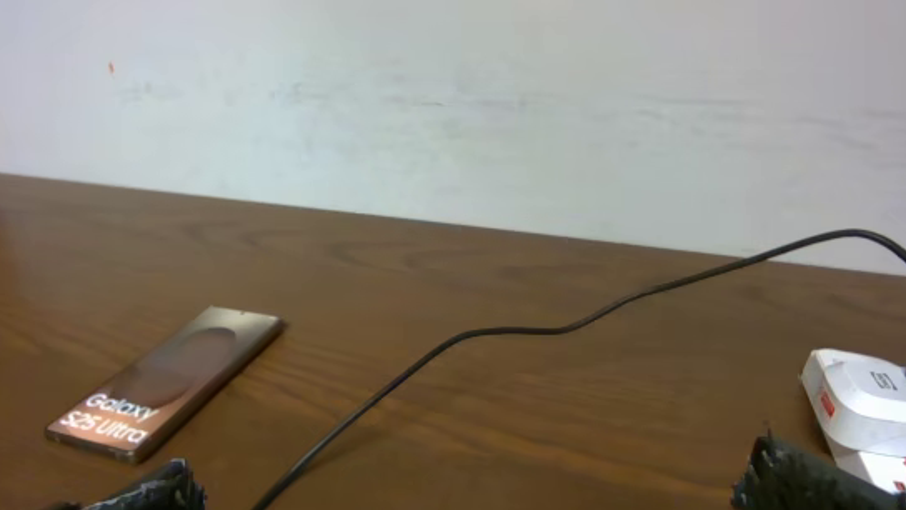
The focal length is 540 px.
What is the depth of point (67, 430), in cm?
33.5
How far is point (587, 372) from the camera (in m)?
0.40
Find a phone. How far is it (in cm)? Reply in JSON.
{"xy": [122, 422], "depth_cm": 34.1}
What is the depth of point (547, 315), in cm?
46.3
